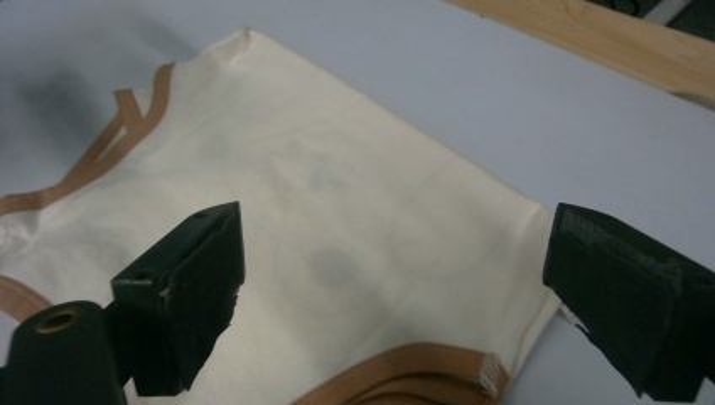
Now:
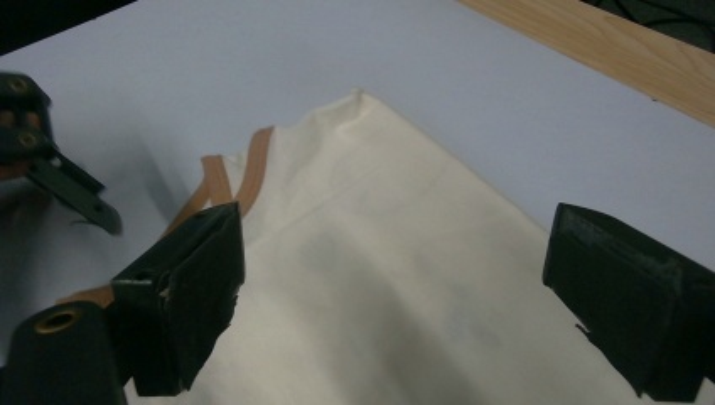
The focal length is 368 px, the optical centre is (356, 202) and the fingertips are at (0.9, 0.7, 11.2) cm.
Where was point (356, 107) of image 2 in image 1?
[246, 43]
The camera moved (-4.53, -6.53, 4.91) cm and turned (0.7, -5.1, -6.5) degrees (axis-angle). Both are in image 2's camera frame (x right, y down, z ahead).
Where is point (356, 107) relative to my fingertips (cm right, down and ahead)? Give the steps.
Same point in image 1: (246, 43)
Lens distortion: small
With the camera's turn undone = (246, 43) rotated by (-0.7, 5.1, 6.5) degrees = (299, 42)
Disparity in y = 42 - 107 = -65 px
Pixels from centre = 42 - 202 = -160 px
Depth = (focal length * move down - pixels from centre * move ahead) / disparity = (368 * (-6.53) - (-160) * 4.91) / (-65) = (-2403.04 - (-785.6)) / (-65) = -1617.44 / (-65) = 24.9 cm
Right of the camera = (x - centre x) * depth / focal length = (356 - 356) * 24.9 / 368 = 0.0 cm
Down from the camera = (y - centre y) * depth / focal length = (107 - 202) * 24.9 / 368 = -6.4 cm
From the fingertips = (right, down, depth) - fingertips = (0.0, -6.4, 24.9) - (0.9, 0.7, 11.2) = (-0.9, -7.1, 13.7) cm
Would the fingertips close on that exact spot? no
